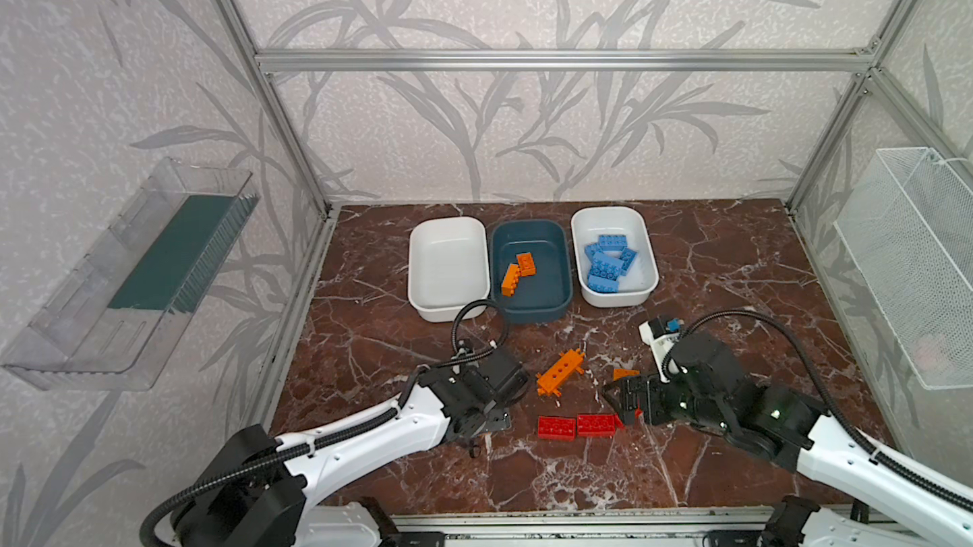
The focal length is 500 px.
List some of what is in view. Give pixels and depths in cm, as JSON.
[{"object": "blue lego brick held", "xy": [613, 243], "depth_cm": 113.1}, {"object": "orange lego brick", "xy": [510, 279], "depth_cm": 105.1}, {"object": "blue lego brick", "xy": [595, 253], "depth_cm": 108.1}, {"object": "blue lego brick", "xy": [626, 255], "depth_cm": 110.4}, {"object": "aluminium cage frame", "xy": [261, 63], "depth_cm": 94.7}, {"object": "red lego brick", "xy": [550, 428], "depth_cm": 86.8}]
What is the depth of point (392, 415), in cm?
53.1
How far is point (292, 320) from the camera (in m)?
1.056
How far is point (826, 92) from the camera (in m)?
1.040
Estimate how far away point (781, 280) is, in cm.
109.1
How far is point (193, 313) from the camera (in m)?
0.650
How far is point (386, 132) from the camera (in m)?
1.108
